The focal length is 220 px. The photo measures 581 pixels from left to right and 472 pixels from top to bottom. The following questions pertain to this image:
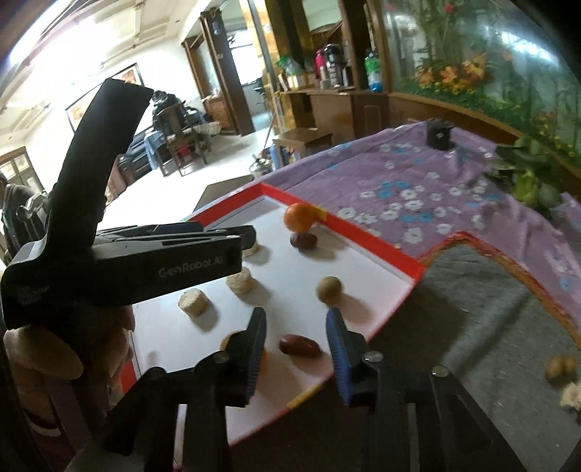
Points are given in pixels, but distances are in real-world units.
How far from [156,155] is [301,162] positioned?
137.13 inches

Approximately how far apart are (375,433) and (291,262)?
193 millimetres

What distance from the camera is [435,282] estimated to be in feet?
0.602

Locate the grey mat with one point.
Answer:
[490, 308]

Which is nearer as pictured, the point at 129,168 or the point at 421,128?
the point at 421,128

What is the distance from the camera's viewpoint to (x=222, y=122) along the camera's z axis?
3.449 meters

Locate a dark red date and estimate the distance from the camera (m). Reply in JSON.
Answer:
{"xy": [299, 346], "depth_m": 0.153}

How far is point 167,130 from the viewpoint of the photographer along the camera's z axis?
2.256 meters

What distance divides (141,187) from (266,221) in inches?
148.27

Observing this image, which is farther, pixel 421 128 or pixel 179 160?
pixel 179 160

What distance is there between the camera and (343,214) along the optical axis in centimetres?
28.4

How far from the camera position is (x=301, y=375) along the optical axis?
0.149m

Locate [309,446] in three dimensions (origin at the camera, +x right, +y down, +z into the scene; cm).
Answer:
(1.2, 13.2, 11.6)

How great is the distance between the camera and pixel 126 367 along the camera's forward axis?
15.1cm

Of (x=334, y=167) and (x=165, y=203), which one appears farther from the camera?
(x=165, y=203)

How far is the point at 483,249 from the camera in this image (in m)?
0.185

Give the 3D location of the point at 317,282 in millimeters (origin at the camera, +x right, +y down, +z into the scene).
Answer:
(23, 22, 207)

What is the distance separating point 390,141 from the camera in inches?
16.29

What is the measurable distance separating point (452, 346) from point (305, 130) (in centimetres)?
165.2
